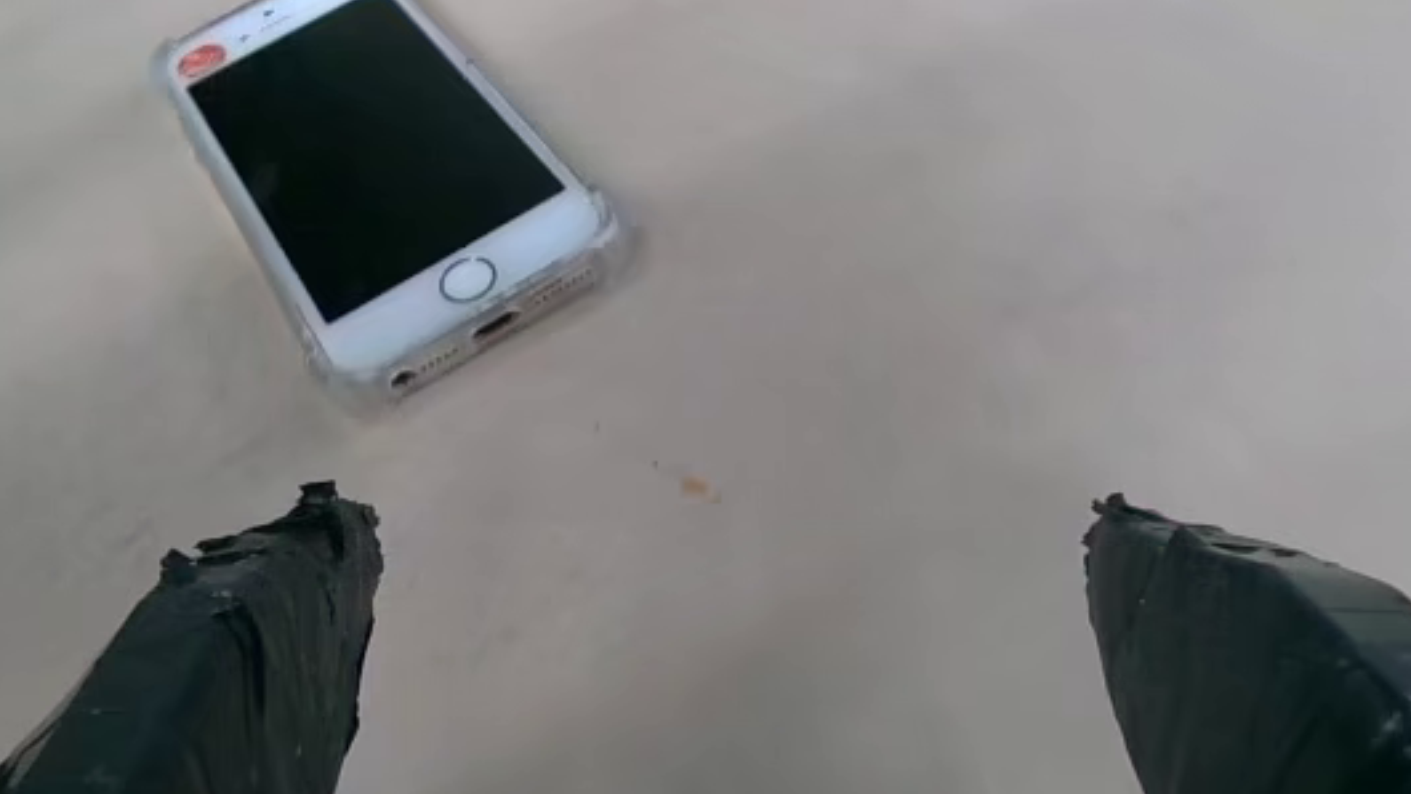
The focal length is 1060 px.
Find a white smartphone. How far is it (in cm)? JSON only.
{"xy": [408, 214], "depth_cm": 20.1}
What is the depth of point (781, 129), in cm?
19.6
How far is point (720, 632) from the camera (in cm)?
14.6
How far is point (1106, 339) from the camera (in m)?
0.158
